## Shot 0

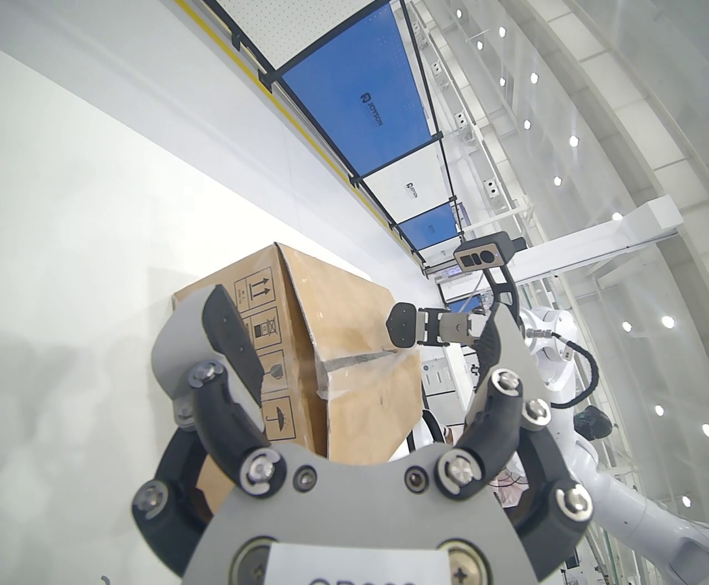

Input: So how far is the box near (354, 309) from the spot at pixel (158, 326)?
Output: It comes to 0.7 feet.
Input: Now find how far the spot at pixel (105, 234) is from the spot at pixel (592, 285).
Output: 23.5 feet or so.
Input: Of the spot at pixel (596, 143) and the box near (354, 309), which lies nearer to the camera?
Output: The box near (354, 309) sits closer.
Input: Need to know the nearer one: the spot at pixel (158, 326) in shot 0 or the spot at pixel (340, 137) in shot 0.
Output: The spot at pixel (158, 326) in shot 0, it seems.
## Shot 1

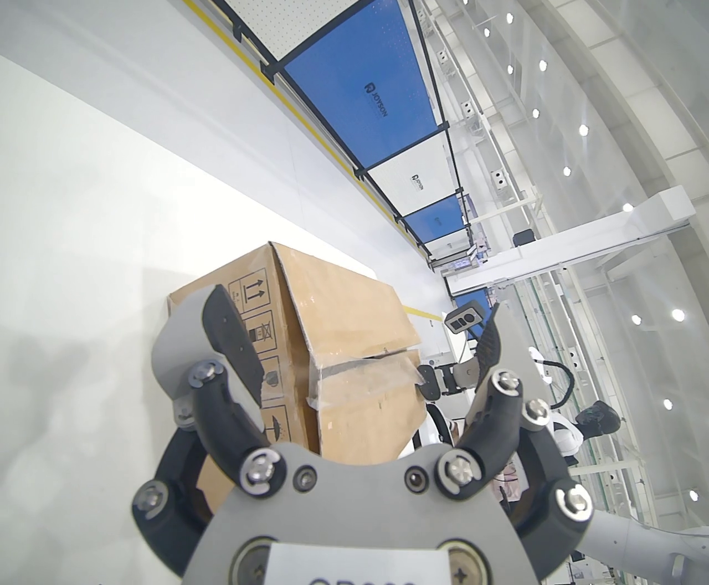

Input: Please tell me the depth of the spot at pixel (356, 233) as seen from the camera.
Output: About 8.8 feet.
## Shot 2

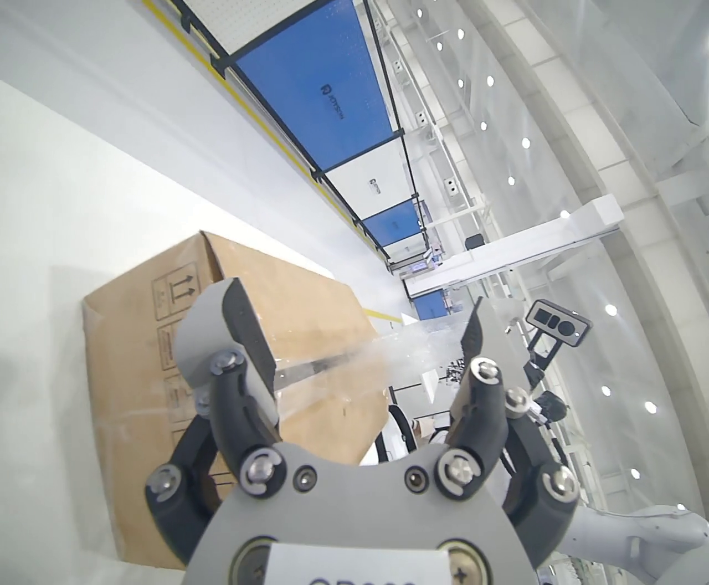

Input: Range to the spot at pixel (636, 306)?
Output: I'd estimate 12.9 feet.
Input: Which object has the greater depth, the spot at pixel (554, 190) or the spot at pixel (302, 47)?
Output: The spot at pixel (554, 190) is deeper.
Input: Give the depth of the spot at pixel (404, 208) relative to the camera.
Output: Its depth is about 14.0 feet.
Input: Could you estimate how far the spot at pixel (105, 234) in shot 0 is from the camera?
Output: Roughly 0.8 feet from the viewpoint.
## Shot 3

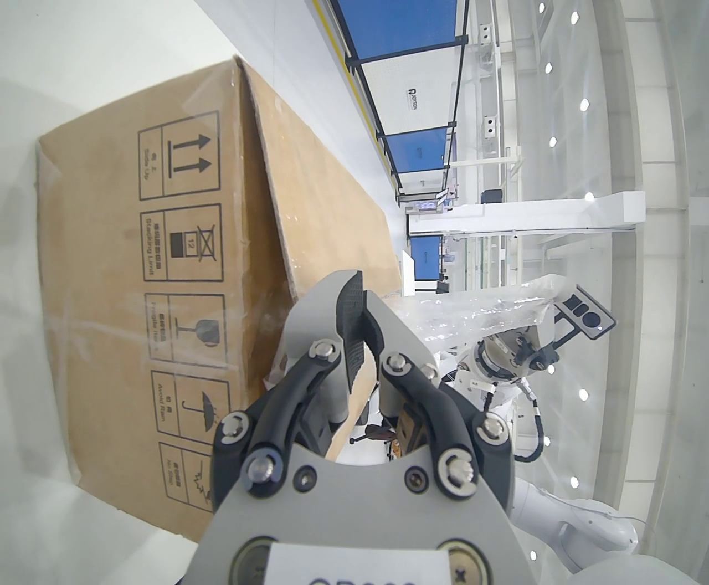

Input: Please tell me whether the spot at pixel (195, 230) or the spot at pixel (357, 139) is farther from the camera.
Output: That would be the spot at pixel (357, 139).
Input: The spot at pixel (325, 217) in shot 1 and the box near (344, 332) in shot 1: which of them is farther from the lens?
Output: It's the spot at pixel (325, 217) in shot 1.
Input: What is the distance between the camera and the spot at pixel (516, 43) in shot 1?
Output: The spot at pixel (516, 43) in shot 1 sits about 15.3 feet away.
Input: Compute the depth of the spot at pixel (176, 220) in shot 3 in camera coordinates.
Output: I'd estimate 0.4 feet.
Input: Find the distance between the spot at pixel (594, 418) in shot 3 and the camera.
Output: It's 14.4 feet away.
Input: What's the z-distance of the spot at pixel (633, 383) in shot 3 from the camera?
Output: That's 12.0 feet.
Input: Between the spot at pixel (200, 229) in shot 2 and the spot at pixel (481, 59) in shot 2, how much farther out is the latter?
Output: Depth difference is 14.5 feet.
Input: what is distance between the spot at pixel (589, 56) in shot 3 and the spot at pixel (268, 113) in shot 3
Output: Approximately 21.2 feet.
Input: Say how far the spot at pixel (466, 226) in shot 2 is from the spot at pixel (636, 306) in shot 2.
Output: Somewhere around 11.6 feet.
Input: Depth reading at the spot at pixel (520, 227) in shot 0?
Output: That's 19.1 feet.
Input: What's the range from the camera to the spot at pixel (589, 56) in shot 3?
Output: Around 12.4 feet.
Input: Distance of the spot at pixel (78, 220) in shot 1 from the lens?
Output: The camera is 0.8 feet from the spot at pixel (78, 220) in shot 1.
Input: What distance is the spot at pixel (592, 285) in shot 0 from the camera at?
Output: It's roughly 17.4 feet from the lens.
